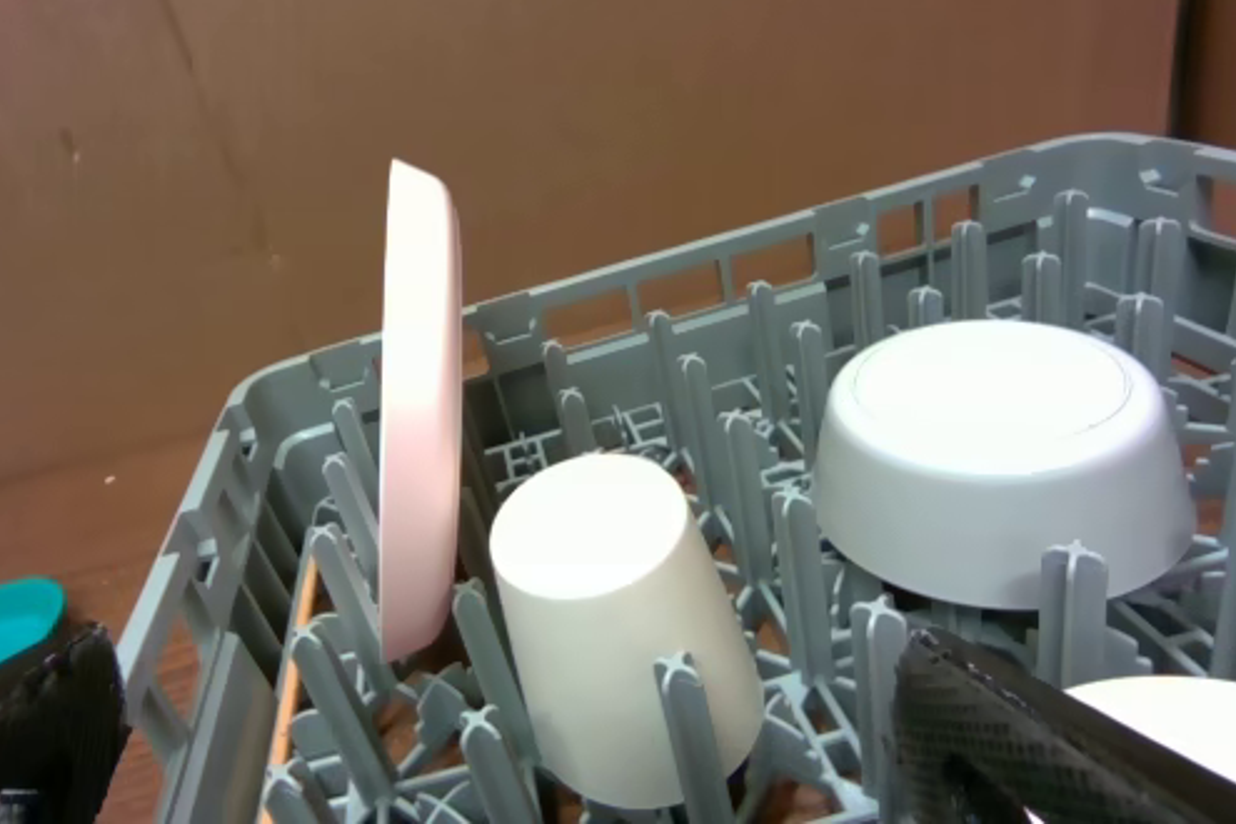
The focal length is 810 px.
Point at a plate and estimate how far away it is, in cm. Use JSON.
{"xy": [420, 363], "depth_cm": 22.8}
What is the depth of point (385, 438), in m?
0.225
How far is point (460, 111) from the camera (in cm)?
55.5
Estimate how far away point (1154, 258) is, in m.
0.387
